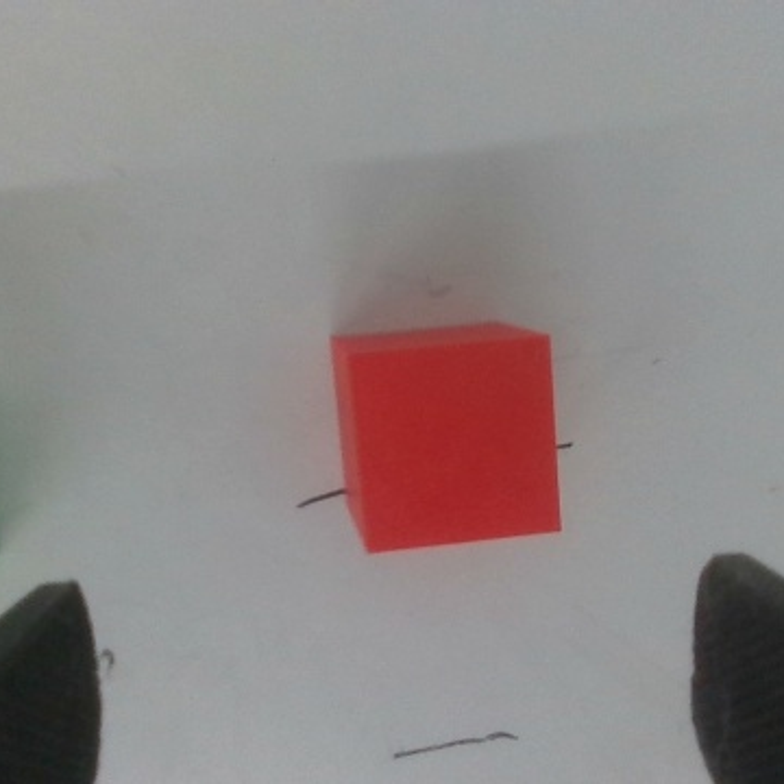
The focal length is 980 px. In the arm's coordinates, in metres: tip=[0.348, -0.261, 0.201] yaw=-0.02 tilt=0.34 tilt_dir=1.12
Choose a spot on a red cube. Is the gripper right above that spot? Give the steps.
Red cube: at (445, 436)
Going straight down, the gripper lands at: (315, 459)
Offset right in the picture ~ 0.023 m
Offset up in the picture ~ 0.013 m
Picture right, in the arm's axes = (cos(yaw), sin(yaw)) = (cos(-0.02), sin(-0.02)) = (1.000, -0.020)
Picture up, in the arm's axes = (-sin(yaw), cos(yaw)) = (0.020, 1.000)
Move = offset right * picture right + offset up * picture up = 0.023 * (1.000, -0.020) + 0.013 * (0.020, 1.000) = (0.023, 0.013) m
Target = tip + move = (0.348, -0.261) + (0.023, 0.013) = (0.371, -0.248) m
Distance to move = sqrt(0.023**2 + 0.013**2) = 0.026 m
Lined up (within 0.02 m)? 0.026 >= 0.02, so no
